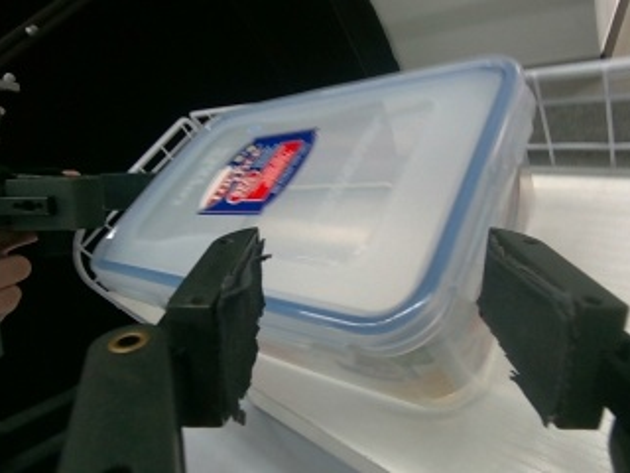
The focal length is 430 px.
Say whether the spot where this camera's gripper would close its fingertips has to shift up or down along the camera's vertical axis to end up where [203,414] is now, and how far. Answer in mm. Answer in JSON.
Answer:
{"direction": "down", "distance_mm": 23}

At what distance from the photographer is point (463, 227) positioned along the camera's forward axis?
0.154m

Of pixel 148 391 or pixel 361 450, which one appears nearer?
pixel 148 391

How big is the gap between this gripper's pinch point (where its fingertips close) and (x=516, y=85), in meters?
0.127

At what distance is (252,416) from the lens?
0.444 m

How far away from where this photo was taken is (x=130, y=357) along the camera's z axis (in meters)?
0.061

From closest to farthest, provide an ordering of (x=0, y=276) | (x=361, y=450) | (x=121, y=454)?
(x=121, y=454), (x=0, y=276), (x=361, y=450)

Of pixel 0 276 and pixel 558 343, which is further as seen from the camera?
pixel 0 276

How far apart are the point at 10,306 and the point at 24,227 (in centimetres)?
9.0

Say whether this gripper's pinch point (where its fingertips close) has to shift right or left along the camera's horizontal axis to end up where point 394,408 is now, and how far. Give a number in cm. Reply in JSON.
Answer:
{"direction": "right", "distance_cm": 5.4}

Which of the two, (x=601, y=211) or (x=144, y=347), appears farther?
(x=601, y=211)

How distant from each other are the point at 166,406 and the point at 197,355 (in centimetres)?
1.8

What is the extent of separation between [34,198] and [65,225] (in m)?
0.017

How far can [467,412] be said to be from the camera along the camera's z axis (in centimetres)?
32.8

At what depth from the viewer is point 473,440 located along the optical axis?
31.2 centimetres

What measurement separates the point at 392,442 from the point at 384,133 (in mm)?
254

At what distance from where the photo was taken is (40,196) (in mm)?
196

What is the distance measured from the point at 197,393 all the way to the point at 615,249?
39.4 centimetres

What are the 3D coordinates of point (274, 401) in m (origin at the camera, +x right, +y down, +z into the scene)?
(-0.039, 0.162, 0.425)

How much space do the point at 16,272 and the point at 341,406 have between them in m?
0.272

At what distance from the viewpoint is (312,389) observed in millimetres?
413

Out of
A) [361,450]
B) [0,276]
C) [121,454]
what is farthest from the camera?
[361,450]

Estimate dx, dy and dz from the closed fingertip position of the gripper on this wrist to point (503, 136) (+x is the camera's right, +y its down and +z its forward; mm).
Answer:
(64, -48, 61)

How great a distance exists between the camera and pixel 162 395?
5.3cm

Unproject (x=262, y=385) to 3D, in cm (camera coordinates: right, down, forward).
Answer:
(-5.3, 15.4, 44.6)

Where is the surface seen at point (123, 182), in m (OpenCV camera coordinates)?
(-0.119, -0.034, 0.271)

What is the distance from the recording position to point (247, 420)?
446 millimetres
